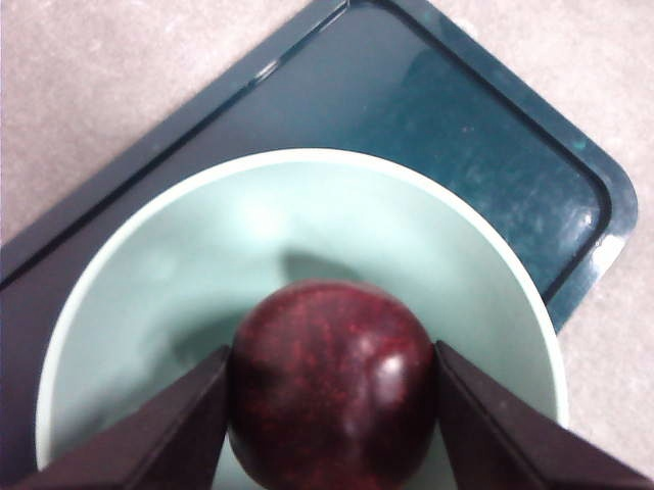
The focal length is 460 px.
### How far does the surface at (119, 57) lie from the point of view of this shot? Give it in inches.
7.4in

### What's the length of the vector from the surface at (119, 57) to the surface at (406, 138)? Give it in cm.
12.1cm

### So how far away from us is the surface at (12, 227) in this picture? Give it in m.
0.167m

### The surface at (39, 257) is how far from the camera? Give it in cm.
16.3cm

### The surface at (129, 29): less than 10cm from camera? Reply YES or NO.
NO

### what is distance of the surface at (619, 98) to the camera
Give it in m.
0.213m

